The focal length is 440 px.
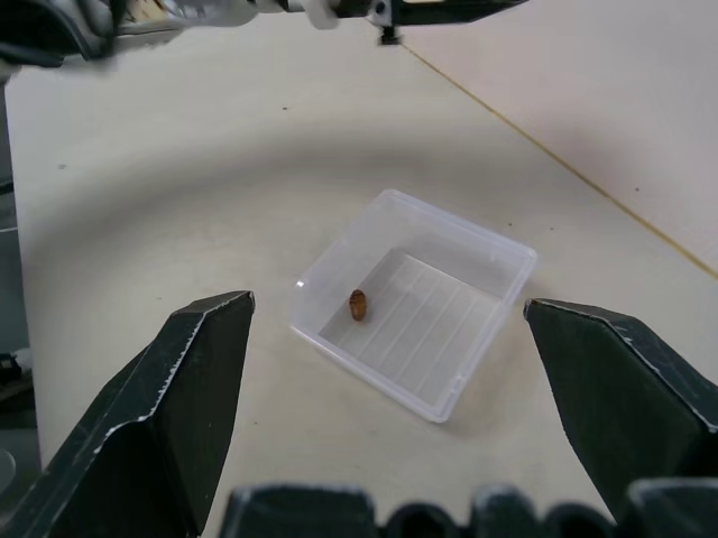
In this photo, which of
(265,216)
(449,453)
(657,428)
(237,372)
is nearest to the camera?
(657,428)

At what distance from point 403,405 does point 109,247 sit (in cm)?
22.6

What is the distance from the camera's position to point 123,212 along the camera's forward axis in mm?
328

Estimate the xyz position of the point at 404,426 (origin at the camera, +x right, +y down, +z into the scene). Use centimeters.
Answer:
(2.6, 8.0, 22.3)

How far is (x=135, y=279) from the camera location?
0.29 metres

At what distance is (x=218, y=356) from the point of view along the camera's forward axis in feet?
0.26

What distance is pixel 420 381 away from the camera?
236mm

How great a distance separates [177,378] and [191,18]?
10.67 inches

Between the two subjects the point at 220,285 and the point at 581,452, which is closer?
the point at 581,452

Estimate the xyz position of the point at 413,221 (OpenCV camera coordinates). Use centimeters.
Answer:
(3.7, -2.8, 27.8)

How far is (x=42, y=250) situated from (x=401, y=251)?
0.817ft

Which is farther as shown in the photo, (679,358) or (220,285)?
(220,285)

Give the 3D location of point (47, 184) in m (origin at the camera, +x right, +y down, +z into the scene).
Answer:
(-0.243, -0.066, 0.351)

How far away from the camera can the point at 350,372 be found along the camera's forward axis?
244 millimetres

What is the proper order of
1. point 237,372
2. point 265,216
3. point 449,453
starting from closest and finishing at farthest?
point 237,372 → point 449,453 → point 265,216

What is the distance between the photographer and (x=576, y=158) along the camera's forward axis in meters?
0.34

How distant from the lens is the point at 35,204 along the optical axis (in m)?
0.34

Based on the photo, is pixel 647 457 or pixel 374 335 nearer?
pixel 647 457

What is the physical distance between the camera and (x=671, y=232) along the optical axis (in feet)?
0.95

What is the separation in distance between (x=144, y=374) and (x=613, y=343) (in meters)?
0.07

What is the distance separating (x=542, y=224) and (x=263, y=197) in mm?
198

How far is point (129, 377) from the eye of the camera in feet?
0.21

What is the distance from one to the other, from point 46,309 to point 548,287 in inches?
12.27
